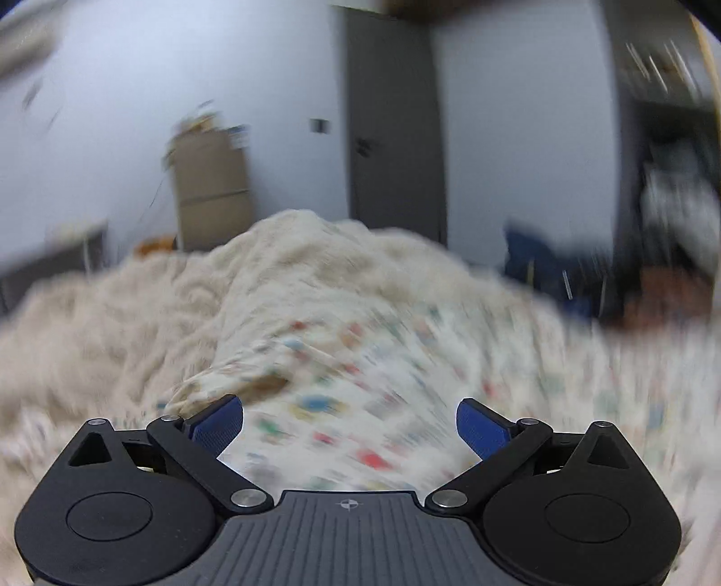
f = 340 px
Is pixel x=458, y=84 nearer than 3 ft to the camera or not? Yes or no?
no
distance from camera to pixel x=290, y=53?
5.3 ft
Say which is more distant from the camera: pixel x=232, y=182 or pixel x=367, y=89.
pixel x=367, y=89
